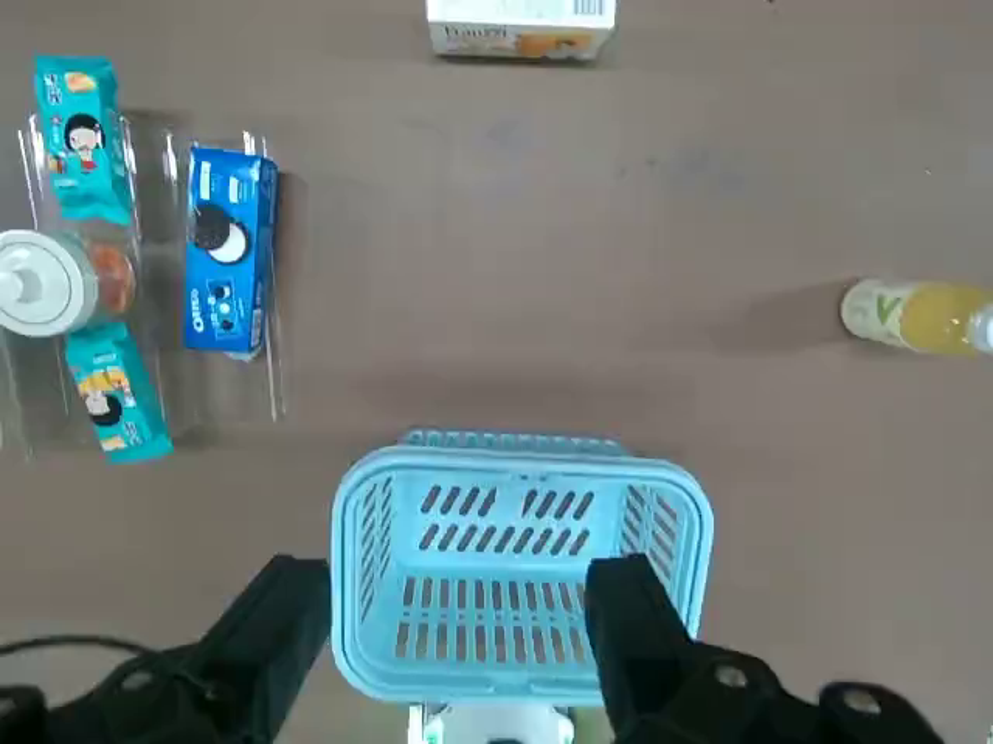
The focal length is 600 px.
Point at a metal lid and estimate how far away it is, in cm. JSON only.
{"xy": [45, 285], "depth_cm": 44.1}
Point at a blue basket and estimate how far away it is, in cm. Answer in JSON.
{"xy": [520, 577], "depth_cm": 70.1}
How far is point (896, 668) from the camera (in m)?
0.766
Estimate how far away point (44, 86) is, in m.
0.458
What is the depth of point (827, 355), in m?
0.669
